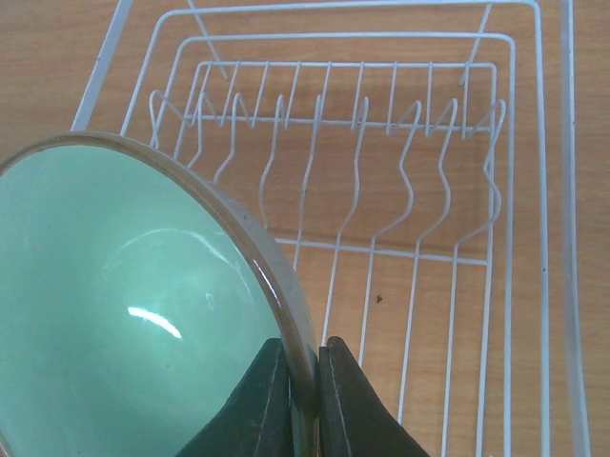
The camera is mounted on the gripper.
**Question:** point (241, 199) further than 10 inches from cam
**Answer:** yes

**Question:** How far are point (283, 173) and point (241, 199) from each other? Use inches. Just the number.
**Answer:** 1.8

**Question:** distance camera point (374, 88)
Use inches. Just the number.
**Answer:** 13.8

**Question:** Along the viewing direction, how far away is point (178, 58)? Use inches. Just the number.
**Answer:** 14.7

